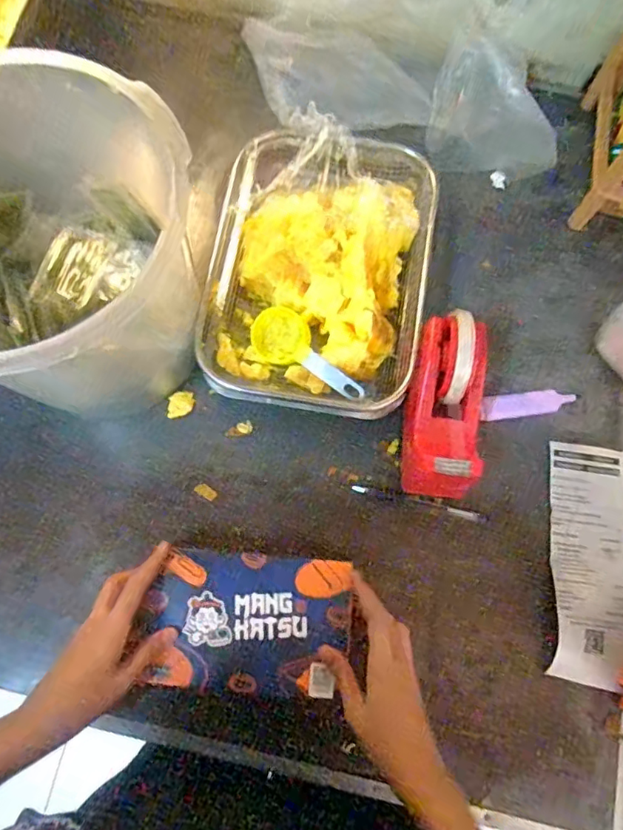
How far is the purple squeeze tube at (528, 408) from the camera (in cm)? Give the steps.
Edges: (480, 410), (576, 398)
True size ≈ 9.8 cm
Size in the image = √((576 − 480)² + (410 − 398)²) = 97 px
Focal length ≈ 550 px
Depth = focal length × true size / size in the image = 550 × 9.8 / 97 = 55.6 cm
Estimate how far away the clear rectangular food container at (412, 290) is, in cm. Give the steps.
Edges: (363, 138), (318, 413)
True size ≈ 28.7 cm
Size in the image = √((363 − 318)² + (413 − 138)²) = 279 px
Depth = focal length × true size / size in the image = 550 × 28.7 / 279 = 56.6 cm
